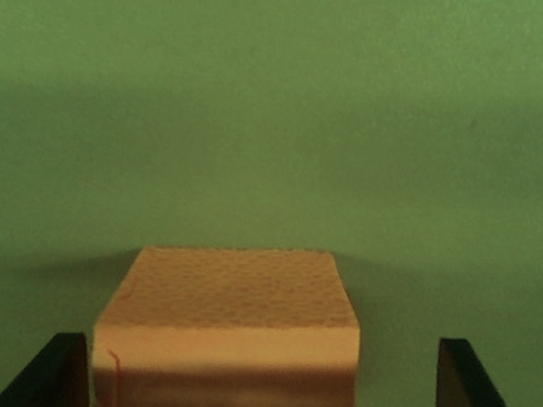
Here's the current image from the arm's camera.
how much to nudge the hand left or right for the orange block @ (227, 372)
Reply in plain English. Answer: It comes to 0.2 in left.
